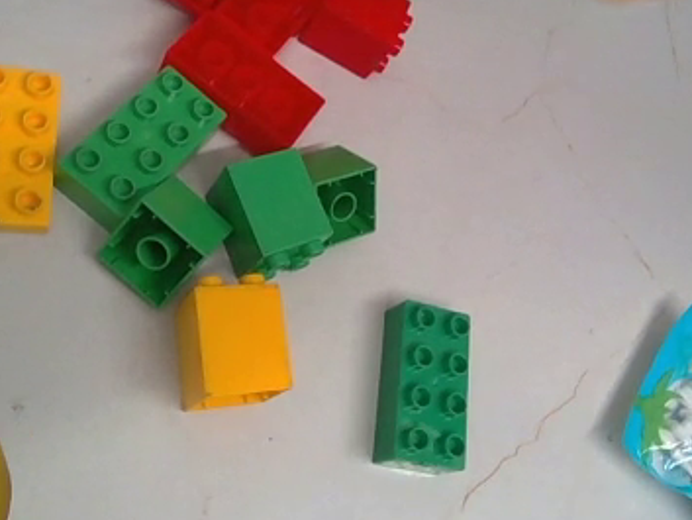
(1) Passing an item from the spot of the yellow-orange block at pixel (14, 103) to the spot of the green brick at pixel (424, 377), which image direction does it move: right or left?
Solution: Right.
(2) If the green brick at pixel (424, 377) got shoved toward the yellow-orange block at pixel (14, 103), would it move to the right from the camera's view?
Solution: No.
